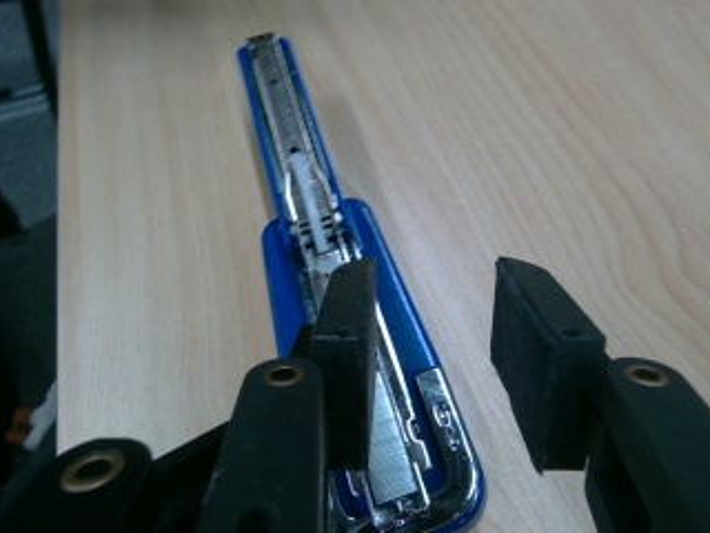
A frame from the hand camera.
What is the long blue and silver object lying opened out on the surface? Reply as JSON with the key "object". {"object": "stapler"}
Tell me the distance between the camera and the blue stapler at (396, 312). 177 millimetres
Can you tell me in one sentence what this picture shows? A black two-fingered gripper is held over an opened blue stapler lying on a light wood-grain table.
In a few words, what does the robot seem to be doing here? Reaching for an open stapler
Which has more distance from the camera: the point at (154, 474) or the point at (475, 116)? the point at (475, 116)
